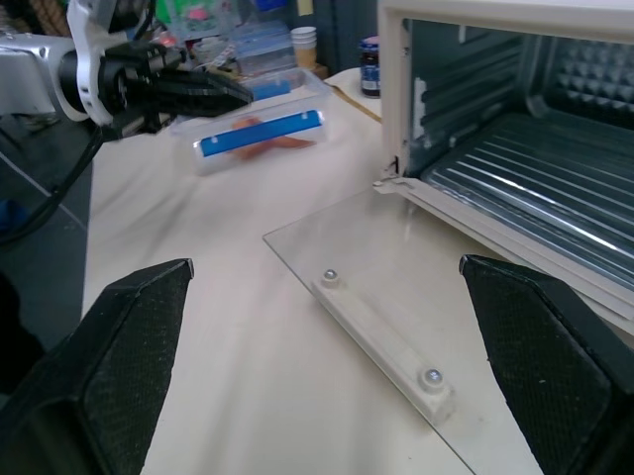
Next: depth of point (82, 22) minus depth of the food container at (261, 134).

approx. -19.8 centimetres

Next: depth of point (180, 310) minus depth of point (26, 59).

approx. -20.1 centimetres

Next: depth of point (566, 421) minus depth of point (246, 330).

approx. -23.6 centimetres

